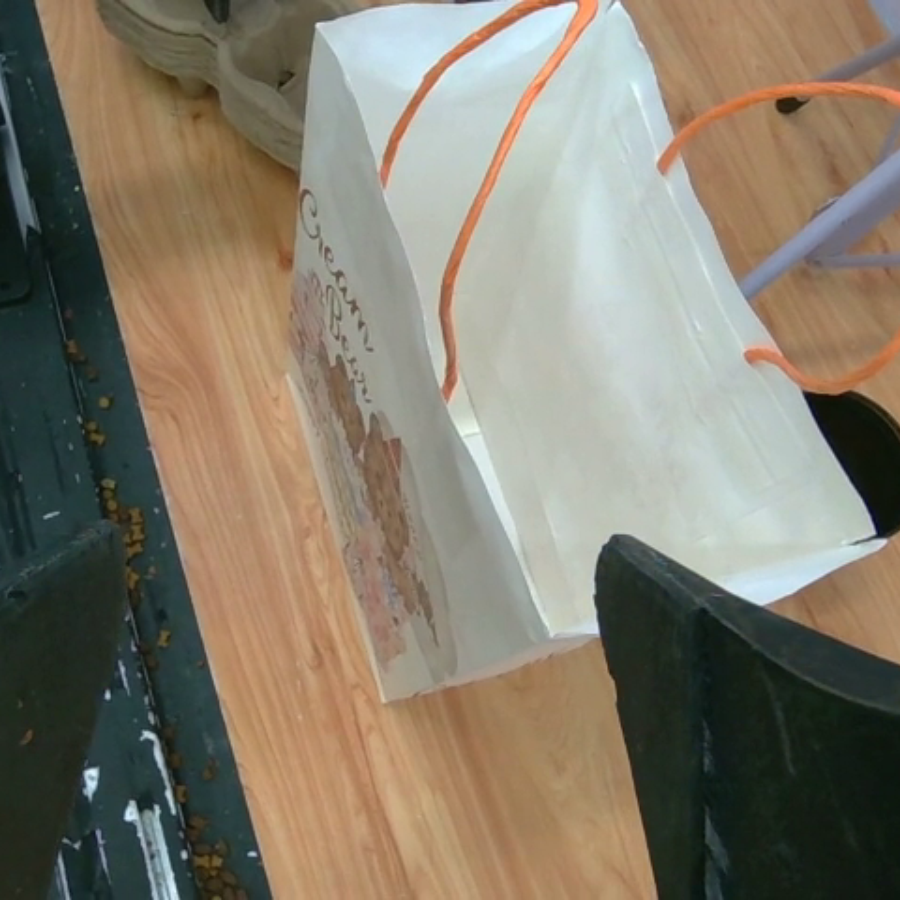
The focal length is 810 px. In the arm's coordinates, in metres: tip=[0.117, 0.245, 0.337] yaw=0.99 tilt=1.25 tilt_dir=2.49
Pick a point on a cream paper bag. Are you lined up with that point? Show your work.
Cream paper bag: at (582, 375)
Spot straight below the gripper: (280, 685)
Gap right in the picture ≈ 0.126 m
Gap up in the picture ≈ 0.127 m
Picture right, in the arm's axes = (cos(yaw), sin(yaw)) = (cos(0.99), sin(0.99)) = (0.549, 0.836)
Picture up, in the arm's axes = (-sin(yaw), cos(yaw)) = (-0.836, 0.549)
Move = gap right * picture right + gap up * picture up = 0.126 * (0.549, 0.836) + 0.127 * (-0.836, 0.549) = (-0.037, 0.175) m
Goal = tip + move = (0.117, 0.245) + (-0.037, 0.175) = (0.080, 0.420) m
Distance to move = sqrt((-0.037)^2 + 0.175^2) = 0.179 m
Lined up (within 0.02 m)? 0.179 >= 0.02, so no
